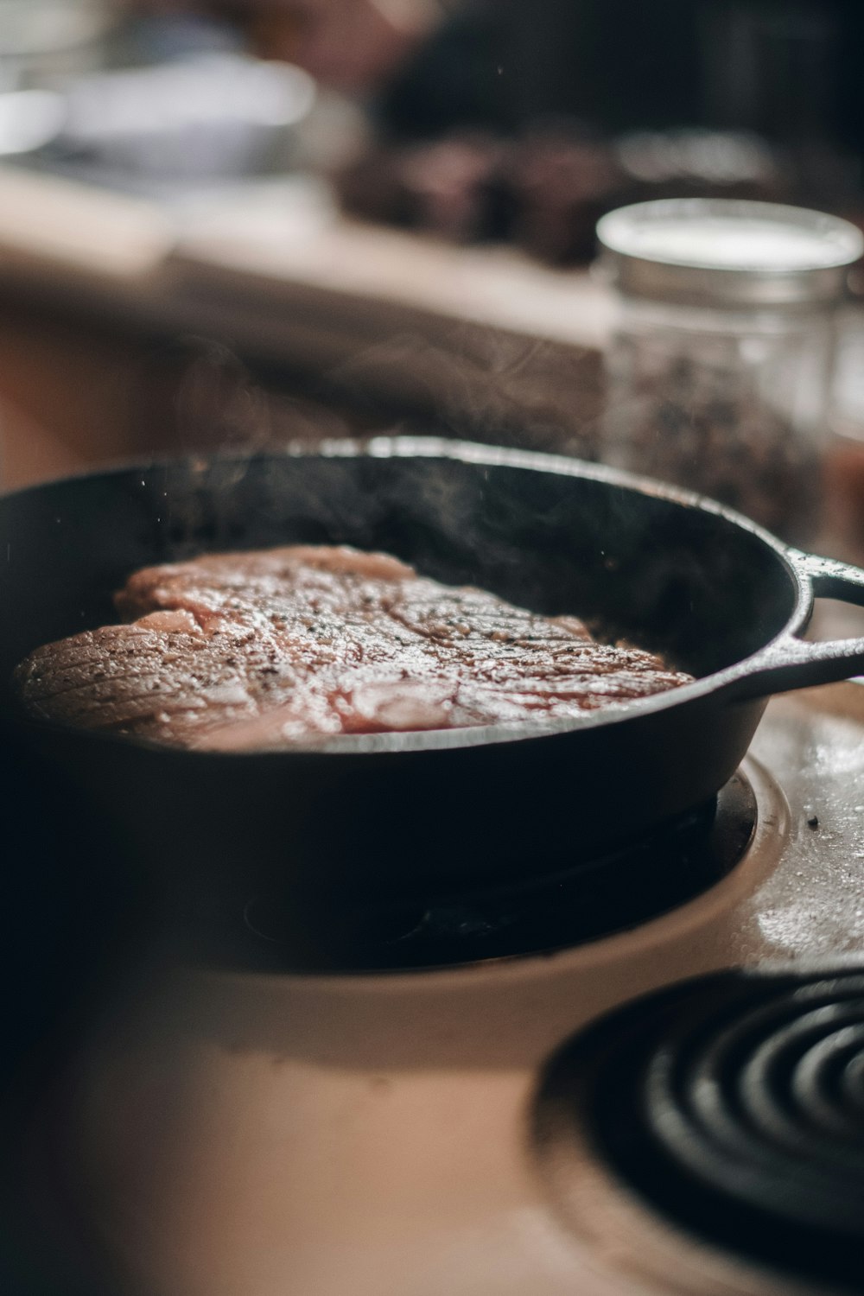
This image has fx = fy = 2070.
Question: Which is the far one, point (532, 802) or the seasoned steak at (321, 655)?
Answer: The seasoned steak at (321, 655)

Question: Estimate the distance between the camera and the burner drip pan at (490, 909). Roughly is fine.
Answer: Approximately 62 centimetres

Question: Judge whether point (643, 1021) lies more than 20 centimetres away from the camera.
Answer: Yes

